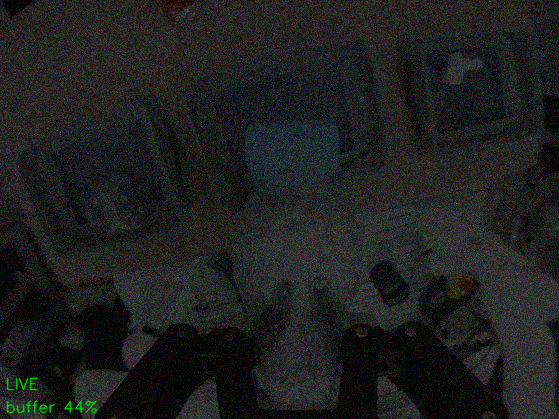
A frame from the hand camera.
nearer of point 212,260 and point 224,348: point 224,348
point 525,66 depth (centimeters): 45.4
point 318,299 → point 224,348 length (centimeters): 3.7
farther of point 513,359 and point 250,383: point 513,359
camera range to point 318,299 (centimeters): 10.5
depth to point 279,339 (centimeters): 10.8
